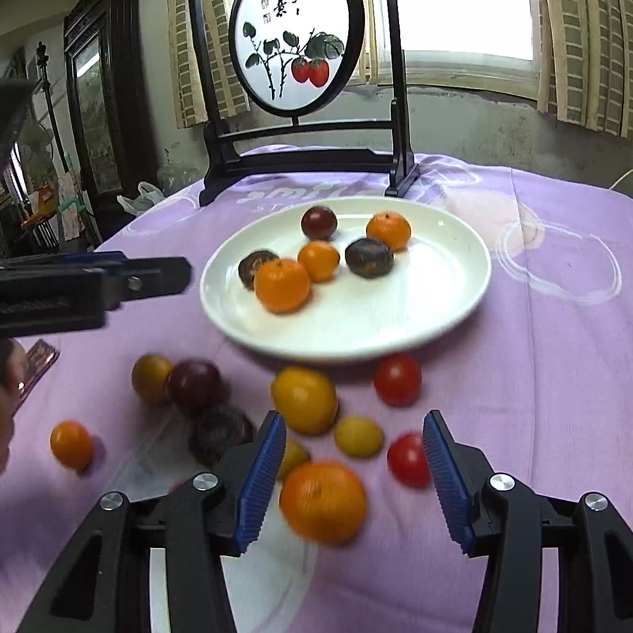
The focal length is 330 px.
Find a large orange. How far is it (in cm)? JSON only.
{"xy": [391, 227], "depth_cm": 31.3}
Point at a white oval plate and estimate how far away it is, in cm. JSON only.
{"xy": [354, 318], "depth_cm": 26.5}
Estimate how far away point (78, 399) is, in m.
0.226
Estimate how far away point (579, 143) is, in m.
0.733
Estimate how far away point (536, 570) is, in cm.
4.6
